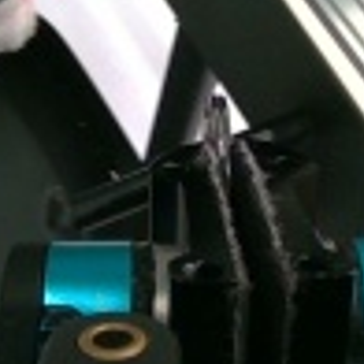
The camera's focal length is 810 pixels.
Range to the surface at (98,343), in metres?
Roughly 0.07 metres from the viewpoint.

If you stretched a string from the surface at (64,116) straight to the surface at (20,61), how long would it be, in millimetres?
Straight line: 29 millimetres.

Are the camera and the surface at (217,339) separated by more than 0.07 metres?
yes

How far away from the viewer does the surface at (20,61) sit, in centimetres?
Its depth is about 31 centimetres.

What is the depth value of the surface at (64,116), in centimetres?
Close to 31 centimetres.

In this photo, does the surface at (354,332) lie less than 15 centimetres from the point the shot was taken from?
yes

